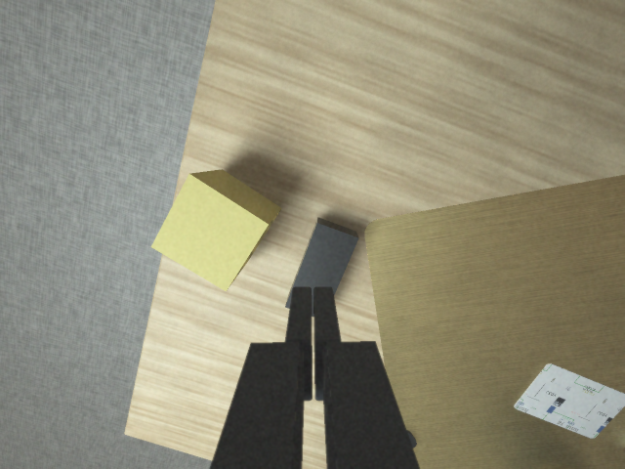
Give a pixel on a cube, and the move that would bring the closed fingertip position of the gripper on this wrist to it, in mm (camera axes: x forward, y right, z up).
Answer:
[215, 226], offset (58, -58, 35)

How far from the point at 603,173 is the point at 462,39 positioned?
14.0 cm

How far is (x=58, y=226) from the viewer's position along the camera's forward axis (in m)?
0.962

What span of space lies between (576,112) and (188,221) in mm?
266

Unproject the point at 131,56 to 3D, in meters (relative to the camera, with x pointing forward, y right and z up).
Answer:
(0.811, -0.521, 0.513)

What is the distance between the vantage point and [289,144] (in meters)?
0.206

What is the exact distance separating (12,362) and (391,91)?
1.679 metres

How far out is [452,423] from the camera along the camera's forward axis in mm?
267

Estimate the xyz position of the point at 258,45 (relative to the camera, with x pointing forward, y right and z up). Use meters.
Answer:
(0.190, -0.036, 0.127)

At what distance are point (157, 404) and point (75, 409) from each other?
135.9cm

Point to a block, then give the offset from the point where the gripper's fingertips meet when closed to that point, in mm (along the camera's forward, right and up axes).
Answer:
[324, 257], offset (96, 9, 13)

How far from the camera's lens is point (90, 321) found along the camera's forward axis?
106.0 cm

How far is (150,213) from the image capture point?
3.068 feet

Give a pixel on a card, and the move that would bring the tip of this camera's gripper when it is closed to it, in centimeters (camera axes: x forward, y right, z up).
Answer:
(571,401), offset (14.3, 23.3, -12.0)

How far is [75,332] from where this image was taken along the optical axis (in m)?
1.076

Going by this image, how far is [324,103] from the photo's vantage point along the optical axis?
0.648 feet

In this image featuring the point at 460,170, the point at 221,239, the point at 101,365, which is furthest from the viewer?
the point at 101,365

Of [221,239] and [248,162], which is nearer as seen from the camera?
[221,239]

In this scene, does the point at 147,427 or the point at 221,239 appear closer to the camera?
the point at 221,239

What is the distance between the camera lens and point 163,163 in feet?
2.917
